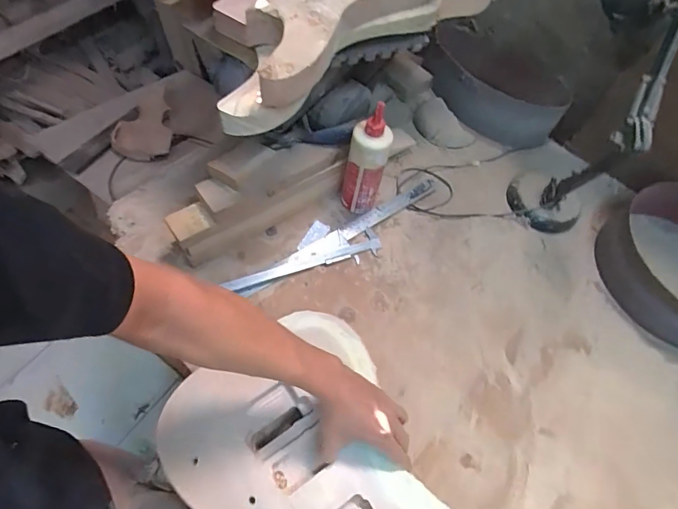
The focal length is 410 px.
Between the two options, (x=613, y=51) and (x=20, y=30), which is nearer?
(x=613, y=51)

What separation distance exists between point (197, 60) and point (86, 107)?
1.317 ft

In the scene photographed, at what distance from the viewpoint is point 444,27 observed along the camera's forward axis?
1.007m

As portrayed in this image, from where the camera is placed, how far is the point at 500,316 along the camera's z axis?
0.723 meters

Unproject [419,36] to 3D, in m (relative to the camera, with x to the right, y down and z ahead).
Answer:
(0.123, -0.336, 0.634)

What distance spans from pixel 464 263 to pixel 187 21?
599 millimetres

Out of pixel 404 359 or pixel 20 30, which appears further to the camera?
pixel 20 30

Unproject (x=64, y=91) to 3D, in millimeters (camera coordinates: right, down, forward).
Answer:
(-889, -527, 1313)

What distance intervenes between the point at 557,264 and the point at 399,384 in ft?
1.267

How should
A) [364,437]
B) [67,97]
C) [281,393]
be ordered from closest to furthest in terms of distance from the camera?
[364,437] < [281,393] < [67,97]

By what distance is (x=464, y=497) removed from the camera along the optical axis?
0.581 metres

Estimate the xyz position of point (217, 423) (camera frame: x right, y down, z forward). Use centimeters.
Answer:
(-16.3, 22.5, 55.5)

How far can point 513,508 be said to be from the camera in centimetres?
57.6

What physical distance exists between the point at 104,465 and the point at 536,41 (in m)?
1.131

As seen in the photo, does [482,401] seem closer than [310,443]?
No

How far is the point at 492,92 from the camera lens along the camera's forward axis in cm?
86.3

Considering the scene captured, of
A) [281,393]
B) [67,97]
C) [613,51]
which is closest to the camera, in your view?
[281,393]

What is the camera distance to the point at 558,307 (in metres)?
0.740

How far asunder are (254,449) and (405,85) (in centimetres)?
83.5

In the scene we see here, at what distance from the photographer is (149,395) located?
1.165 meters

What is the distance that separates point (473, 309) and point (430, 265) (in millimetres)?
106

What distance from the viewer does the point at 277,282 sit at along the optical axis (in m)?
0.706

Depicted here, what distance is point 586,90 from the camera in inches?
36.63
